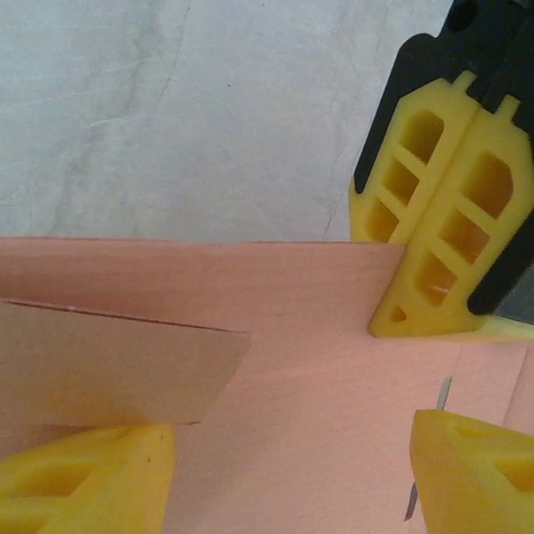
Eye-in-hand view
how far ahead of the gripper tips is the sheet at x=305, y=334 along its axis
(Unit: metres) 0.016 metres
